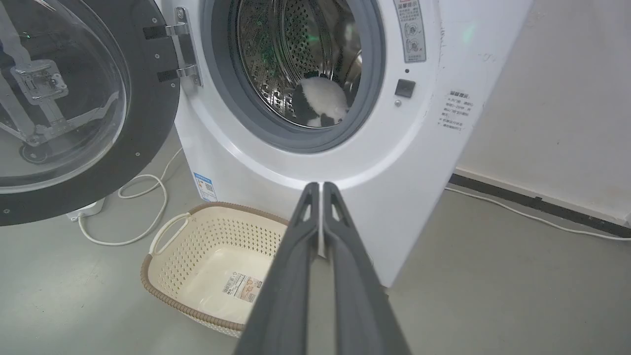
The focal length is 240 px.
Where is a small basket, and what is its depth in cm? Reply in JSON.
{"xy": [204, 271], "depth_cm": 60.6}
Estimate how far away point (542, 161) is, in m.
0.73
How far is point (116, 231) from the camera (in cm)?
69.8
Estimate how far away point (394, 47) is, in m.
0.30
